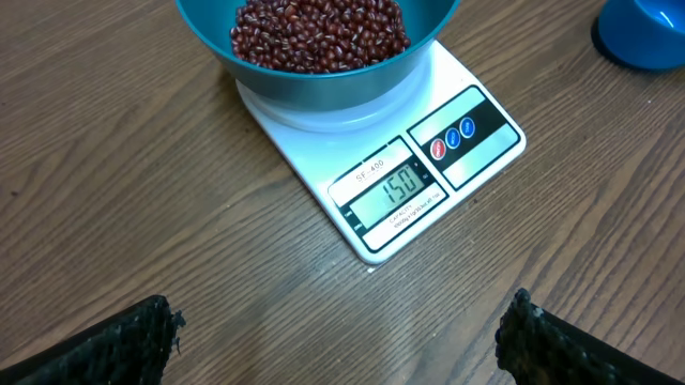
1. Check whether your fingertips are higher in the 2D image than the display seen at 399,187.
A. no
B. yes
A. no
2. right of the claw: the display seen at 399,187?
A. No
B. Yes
B. Yes
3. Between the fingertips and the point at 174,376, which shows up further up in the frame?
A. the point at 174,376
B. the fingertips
B. the fingertips
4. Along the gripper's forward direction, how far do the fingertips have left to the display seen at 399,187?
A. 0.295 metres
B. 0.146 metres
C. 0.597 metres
B. 0.146 metres
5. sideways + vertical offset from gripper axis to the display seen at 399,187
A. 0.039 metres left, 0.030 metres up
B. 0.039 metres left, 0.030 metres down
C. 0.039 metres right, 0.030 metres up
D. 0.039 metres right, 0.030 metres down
D. 0.039 metres right, 0.030 metres down
